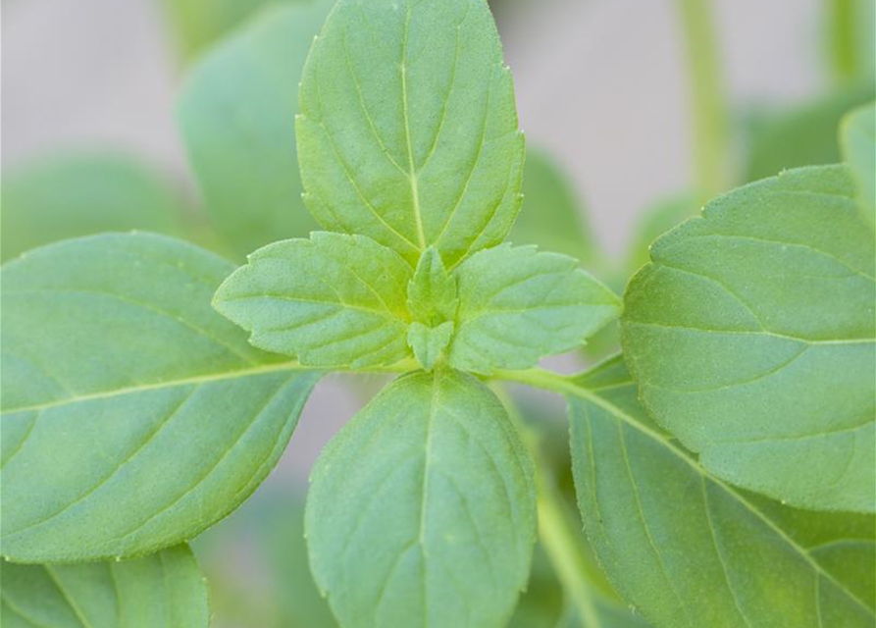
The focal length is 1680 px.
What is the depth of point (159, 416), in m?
0.14
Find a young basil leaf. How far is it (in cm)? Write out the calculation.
Position in the image: (323, 300)
Opposite edges: (219, 288), (405, 310)
Size in the image = sqrt((405 - 219)**2 + (310 - 288)**2) = 187 px
True size ~ 1.5 cm
Distance from the camera = focal length * true size / size in the image = 1680 * 1.5 / 187 = 13.5 cm
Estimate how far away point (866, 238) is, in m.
0.13
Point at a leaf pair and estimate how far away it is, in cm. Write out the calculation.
Position in the image: (423, 317)
Opposite edges: (214, 299), (614, 311)
Size in the image = sqrt((614 - 214)**2 + (311 - 299)**2) = 400 px
True size ~ 3.2 cm
Distance from the camera = focal length * true size / size in the image = 1680 * 3.2 / 400 = 13.4 cm
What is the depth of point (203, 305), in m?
0.15
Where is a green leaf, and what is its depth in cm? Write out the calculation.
Position in the image: (765, 340)
Opposite edges: (747, 186), (789, 501)
Size in the image = sqrt((789 - 747)**2 + (501 - 186)**2) = 318 px
True size ~ 2.5 cm
Distance from the camera = focal length * true size / size in the image = 1680 * 2.5 / 318 = 13.2 cm
